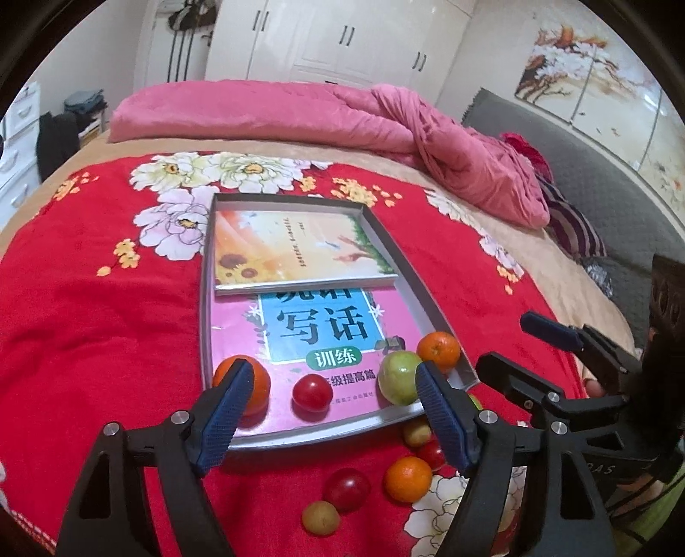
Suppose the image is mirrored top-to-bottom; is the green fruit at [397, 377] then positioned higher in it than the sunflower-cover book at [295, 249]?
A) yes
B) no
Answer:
A
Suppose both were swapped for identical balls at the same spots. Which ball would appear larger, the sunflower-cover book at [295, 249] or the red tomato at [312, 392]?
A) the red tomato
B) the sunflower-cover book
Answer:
A
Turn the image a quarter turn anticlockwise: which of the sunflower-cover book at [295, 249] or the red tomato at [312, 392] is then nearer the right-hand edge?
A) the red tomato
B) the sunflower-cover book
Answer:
A
